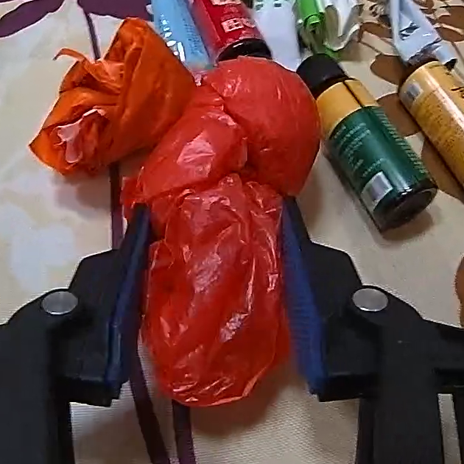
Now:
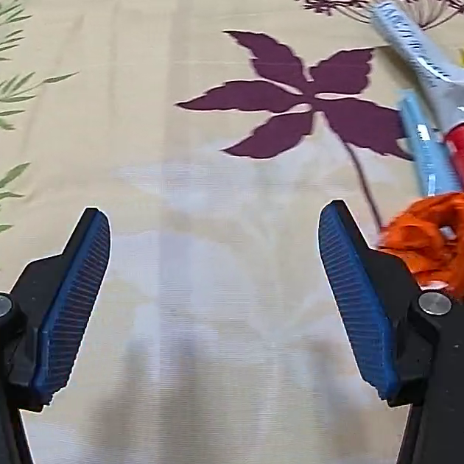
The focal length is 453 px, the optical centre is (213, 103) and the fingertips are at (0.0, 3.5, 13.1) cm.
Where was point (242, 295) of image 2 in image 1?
out of view
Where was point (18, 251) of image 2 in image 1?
out of view
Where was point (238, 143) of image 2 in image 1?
out of view
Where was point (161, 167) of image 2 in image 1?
out of view
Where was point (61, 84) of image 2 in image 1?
out of view
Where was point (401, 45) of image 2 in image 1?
out of view
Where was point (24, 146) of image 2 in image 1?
out of view
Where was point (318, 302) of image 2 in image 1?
[25, 157]
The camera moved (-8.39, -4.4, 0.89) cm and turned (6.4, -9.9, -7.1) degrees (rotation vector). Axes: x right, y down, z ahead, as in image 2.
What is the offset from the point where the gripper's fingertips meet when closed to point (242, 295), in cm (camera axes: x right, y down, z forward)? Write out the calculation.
Match in image 1: out of view, so can't triangulate
Depth by eye ≈ 15.7 cm
Right of the camera ≈ 1.1 cm
Down from the camera ≈ 7.1 cm
Offset = (right, down, depth) - fingertips = (1.1, 7.1, 15.7) - (0.0, 3.5, 13.1) = (1.1, 3.6, 2.6) cm
Between the fingers? no
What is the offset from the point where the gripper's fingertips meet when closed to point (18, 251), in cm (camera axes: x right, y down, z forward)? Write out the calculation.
Match in image 1: out of view, so can't triangulate
Depth by eye ≈ 16.7 cm
Right of the camera ≈ -8.0 cm
Down from the camera ≈ 6.1 cm
Offset = (right, down, depth) - fingertips = (-8.0, 6.1, 16.7) - (0.0, 3.5, 13.1) = (-8.0, 2.6, 3.6) cm
Between the fingers? no
